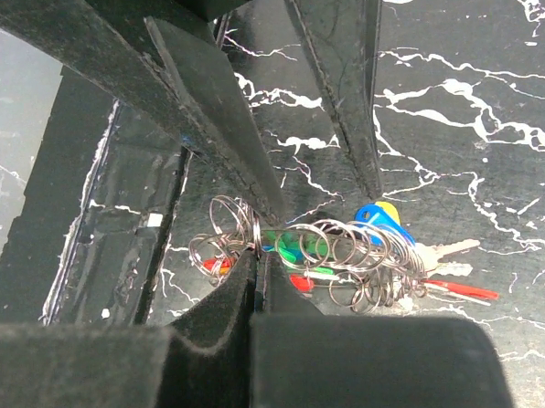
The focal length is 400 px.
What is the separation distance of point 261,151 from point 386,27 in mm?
222

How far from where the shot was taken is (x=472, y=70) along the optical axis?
0.939 ft

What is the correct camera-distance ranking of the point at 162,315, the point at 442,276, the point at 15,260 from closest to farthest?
the point at 442,276, the point at 162,315, the point at 15,260

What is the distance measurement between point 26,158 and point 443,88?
32.8 cm

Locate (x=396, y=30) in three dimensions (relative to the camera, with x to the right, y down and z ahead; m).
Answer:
(0.095, -0.133, 0.303)

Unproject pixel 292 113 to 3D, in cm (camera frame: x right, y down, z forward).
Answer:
(1.5, -6.8, 29.8)

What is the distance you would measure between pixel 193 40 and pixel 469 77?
24.0 cm

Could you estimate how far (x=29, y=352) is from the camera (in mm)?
32

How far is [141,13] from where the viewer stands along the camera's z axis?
0.310ft

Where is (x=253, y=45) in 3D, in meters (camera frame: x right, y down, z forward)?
(-0.015, -0.127, 0.319)

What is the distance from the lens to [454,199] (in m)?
0.26

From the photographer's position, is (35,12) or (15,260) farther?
(15,260)

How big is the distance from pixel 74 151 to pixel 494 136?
31.3 cm

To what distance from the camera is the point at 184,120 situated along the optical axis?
10.7cm

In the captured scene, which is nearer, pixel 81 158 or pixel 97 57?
pixel 97 57

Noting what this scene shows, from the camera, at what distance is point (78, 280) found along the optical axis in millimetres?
291

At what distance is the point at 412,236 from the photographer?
262 mm

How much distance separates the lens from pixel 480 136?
0.27m

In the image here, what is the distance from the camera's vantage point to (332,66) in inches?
3.74

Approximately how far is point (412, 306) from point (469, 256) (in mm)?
49

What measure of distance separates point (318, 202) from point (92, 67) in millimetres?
201

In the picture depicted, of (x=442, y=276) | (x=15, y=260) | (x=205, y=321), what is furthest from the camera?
(x=15, y=260)
